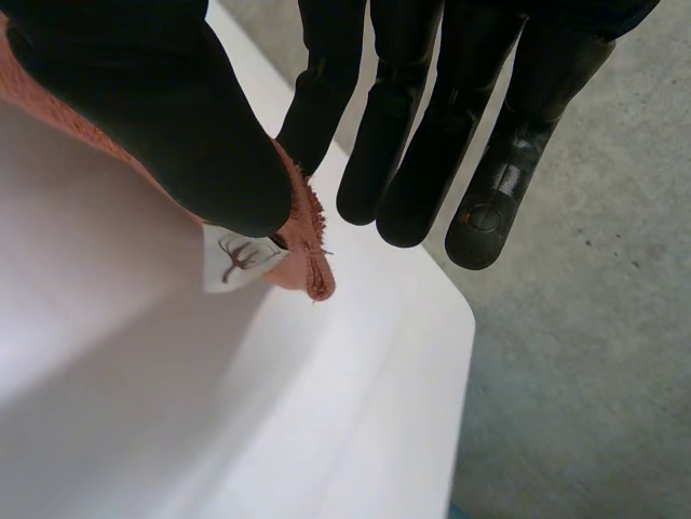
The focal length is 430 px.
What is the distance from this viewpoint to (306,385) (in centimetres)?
35.8

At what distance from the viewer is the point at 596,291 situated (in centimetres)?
66.2

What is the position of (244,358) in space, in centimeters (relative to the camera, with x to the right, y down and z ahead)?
(-7.5, 7.9, 32.8)

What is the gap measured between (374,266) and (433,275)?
0.170m

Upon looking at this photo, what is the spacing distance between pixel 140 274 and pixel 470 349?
495 mm

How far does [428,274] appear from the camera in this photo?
0.679 m

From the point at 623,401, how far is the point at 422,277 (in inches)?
16.26

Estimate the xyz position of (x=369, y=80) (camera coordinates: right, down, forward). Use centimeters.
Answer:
(4.4, -27.5, 66.5)

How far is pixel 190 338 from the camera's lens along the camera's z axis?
0.304 metres

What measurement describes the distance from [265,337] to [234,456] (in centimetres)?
9.9

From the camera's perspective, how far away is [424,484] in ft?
1.330

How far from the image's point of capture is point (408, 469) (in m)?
0.400

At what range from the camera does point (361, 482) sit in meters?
0.348

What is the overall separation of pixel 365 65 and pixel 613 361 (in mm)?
624

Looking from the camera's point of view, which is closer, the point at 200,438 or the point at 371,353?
the point at 200,438

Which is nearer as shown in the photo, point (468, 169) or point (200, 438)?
point (200, 438)

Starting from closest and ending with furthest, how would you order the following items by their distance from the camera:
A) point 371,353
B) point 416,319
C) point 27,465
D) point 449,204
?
point 27,465, point 371,353, point 416,319, point 449,204

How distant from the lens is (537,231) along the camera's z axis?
66.1 cm

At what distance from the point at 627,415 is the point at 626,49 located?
57.8 cm

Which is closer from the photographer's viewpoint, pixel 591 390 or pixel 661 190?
pixel 661 190

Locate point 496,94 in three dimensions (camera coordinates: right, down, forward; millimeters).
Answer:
(221, -231, 607)

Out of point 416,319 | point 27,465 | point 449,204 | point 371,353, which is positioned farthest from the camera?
point 449,204

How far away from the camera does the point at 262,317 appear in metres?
0.365
